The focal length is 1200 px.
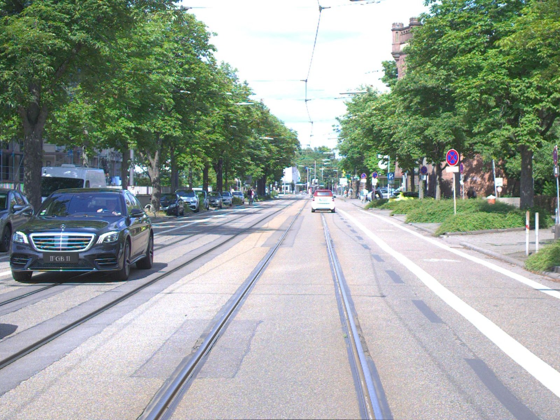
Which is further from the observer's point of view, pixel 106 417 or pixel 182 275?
pixel 182 275

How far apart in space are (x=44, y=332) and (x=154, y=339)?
137 centimetres

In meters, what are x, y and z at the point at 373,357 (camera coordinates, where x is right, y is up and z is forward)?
(0.85, -1.33, 10.83)

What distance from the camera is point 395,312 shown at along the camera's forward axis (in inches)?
596

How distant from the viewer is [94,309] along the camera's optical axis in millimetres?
15080

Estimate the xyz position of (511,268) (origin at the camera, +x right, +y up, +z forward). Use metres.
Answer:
(4.67, -1.18, 24.10)

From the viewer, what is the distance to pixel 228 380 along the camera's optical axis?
378 inches

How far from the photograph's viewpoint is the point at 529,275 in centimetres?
2203

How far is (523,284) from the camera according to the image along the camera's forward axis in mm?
20217

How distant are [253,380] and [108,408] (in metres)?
1.68

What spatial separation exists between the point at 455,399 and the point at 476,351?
108 inches

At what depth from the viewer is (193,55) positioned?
66760mm

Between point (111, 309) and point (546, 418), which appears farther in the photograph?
point (111, 309)

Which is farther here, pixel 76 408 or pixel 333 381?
pixel 333 381

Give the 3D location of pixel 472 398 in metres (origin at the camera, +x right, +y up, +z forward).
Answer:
(1.43, -1.39, 8.88)

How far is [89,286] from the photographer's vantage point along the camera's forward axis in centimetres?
1850

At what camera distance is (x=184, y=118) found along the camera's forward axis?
232 ft

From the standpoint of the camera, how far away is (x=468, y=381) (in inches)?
377

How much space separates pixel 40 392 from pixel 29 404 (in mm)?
529

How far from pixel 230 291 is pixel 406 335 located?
5615mm

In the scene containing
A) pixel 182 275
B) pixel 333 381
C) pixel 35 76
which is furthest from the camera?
pixel 35 76

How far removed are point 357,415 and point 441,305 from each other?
27.3 feet

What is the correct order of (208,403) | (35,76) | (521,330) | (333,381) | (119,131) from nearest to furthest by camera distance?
(208,403), (333,381), (521,330), (35,76), (119,131)
